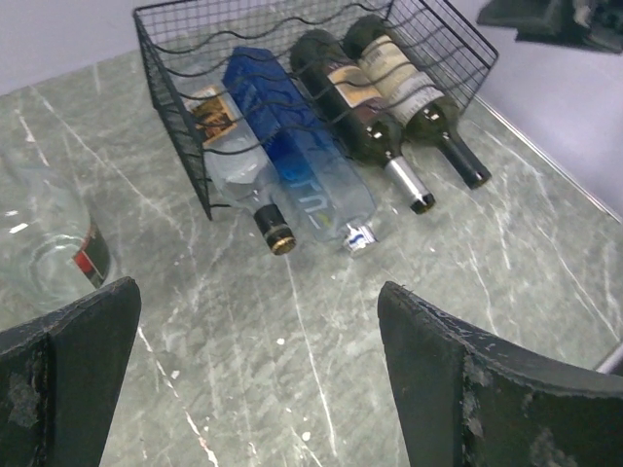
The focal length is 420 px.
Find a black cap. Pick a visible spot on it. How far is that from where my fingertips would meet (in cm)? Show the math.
Where the fingertips would meet: pixel (258, 285), depth: about 14.9 cm
Black cap: pixel (272, 224), depth: about 43.7 cm
Forward = object depth - fingertip depth = 43.7 - 14.9 = 28.8 cm
Right of the fingertips: about 0.3 cm
Down from the fingertips: about -3.0 cm
Straight-line distance = sqrt(forward^2 + right^2 + down^2) = sqrt(28.8^2 + 0.3^2 + (-3.0)^2) = 29.0 cm
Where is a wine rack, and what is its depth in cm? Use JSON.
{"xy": [192, 31], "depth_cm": 65.8}
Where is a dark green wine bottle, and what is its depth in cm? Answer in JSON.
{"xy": [329, 73], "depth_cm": 53.7}
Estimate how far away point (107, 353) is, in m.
0.118
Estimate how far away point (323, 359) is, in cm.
44.1
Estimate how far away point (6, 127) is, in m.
0.537
